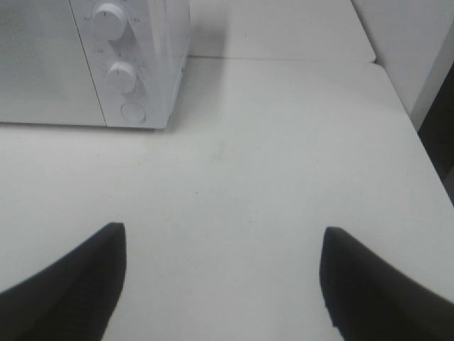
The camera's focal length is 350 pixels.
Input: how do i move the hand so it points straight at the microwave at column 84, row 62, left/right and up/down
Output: Left 18.1cm; up 2.1cm.
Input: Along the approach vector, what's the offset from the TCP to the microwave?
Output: About 38.7cm.
